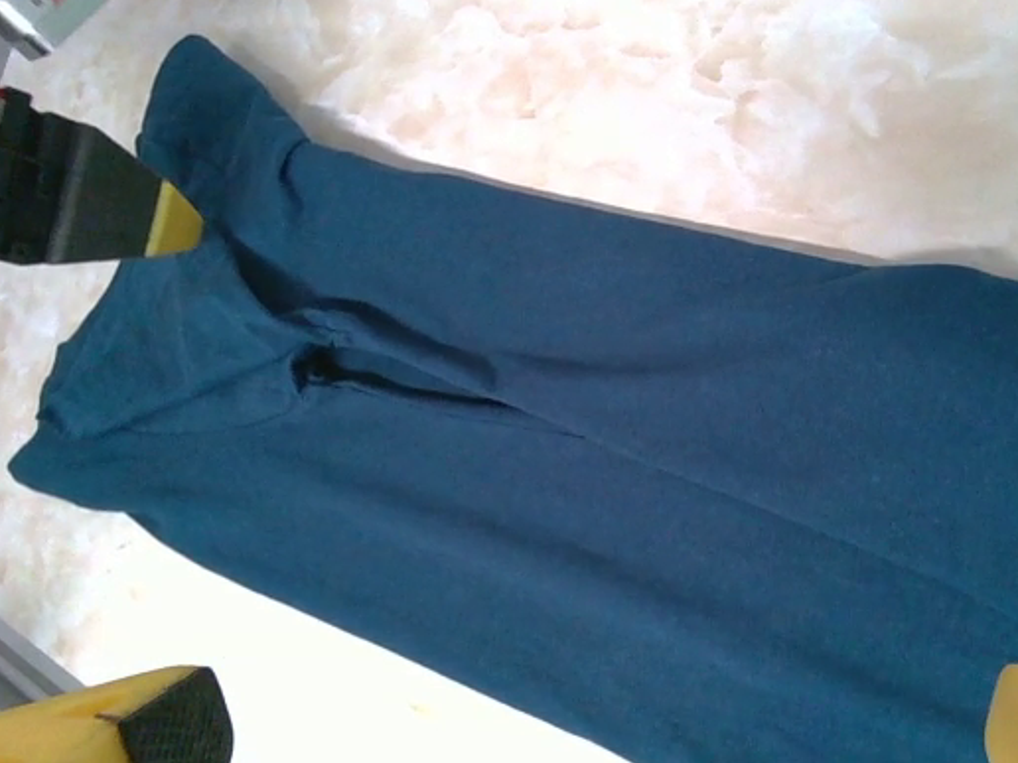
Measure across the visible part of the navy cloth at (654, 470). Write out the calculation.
Physical size ≈ 19.5 cm
Opposite edges: (582, 734), (718, 237)
Size in pixels = sqrt((718 - 582)^2 + (734 - 237)^2) = 515 px
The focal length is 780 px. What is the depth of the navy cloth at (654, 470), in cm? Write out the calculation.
Distance = focal length * physical size / size in pixels = 780 * 19.5 / 515 = 29.5 cm
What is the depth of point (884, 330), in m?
0.27
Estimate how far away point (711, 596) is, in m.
0.28
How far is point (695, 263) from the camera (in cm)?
30.1
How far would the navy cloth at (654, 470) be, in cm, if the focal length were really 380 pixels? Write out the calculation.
Distance = focal length * physical size / size in pixels = 380 * 19.5 / 515 = 14.4 cm
